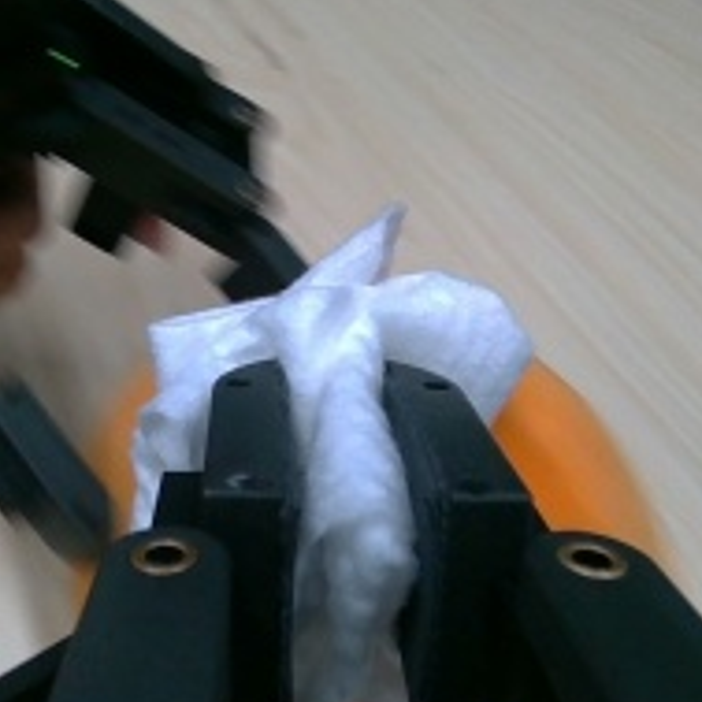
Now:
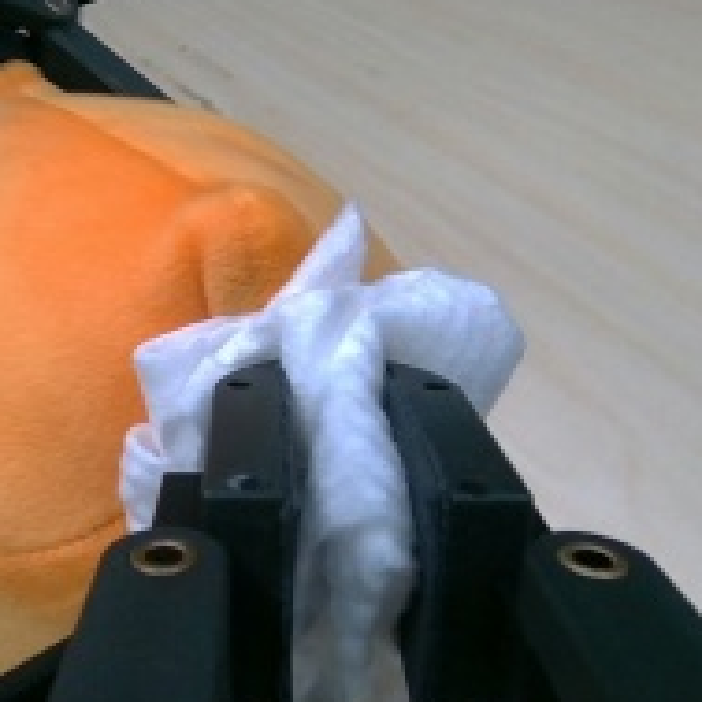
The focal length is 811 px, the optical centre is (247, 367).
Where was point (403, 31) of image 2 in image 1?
[467, 33]
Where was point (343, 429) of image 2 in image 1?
moved
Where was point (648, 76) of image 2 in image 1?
[679, 140]
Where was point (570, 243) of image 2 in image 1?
[586, 282]
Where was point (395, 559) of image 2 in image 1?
moved
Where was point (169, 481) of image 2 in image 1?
on the gripper
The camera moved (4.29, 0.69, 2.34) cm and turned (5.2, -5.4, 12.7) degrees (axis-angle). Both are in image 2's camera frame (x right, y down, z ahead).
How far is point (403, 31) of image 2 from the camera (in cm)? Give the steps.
In image 1: (467, 33)
Lens distortion: small
Without the rotation = (467, 33) rotated by (-5.2, 5.4, -12.7) degrees = (470, 61)
Shift in x = 470 − 403 = 67 px
Pixels from centre = 470 − 247 = 223 px
Depth = (focal length × move right − pixels from centre × move ahead) / shift = (811 × 4.29 − 223 × 2.34) / 67 = (3479.19 − 521.82) / 67 = 2957.37 / 67 = 44.1 cm
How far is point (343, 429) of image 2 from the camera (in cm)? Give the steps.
In image 1: it moved, so can't triangulate
Depth by eye ≈ 8.8 cm
